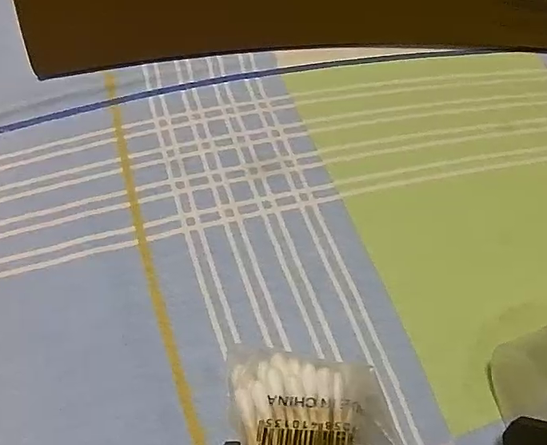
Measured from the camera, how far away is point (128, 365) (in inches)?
7.12

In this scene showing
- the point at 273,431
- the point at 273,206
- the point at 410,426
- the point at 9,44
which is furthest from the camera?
the point at 9,44

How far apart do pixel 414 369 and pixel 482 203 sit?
0.268 feet

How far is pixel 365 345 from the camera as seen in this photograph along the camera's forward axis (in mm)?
191

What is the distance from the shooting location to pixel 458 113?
26.3 cm

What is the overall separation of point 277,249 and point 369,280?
34 mm

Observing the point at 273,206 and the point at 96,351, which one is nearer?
the point at 96,351

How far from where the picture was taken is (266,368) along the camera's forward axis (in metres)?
0.153

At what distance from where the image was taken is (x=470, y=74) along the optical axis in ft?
0.925

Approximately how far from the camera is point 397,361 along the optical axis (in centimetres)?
18.8

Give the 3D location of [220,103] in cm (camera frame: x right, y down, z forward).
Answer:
(-2.3, -5.1, 25.3)

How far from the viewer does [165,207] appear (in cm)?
21.9

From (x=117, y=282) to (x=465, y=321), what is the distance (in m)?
0.121

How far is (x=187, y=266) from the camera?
0.669 ft

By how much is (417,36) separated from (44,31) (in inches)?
6.82

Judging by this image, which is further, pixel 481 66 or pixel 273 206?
pixel 481 66

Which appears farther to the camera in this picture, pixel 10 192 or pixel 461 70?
pixel 461 70

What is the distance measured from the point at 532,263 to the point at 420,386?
74 millimetres

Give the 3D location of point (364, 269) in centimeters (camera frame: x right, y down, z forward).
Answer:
(3.2, 1.6, 20.8)

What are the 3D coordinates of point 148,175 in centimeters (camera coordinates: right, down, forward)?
(-4.8, -1.9, 22.7)

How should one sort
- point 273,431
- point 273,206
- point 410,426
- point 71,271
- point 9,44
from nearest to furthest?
point 273,431 < point 410,426 < point 71,271 < point 273,206 < point 9,44

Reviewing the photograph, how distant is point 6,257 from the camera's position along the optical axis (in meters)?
0.201

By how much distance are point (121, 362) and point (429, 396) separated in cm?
9.9
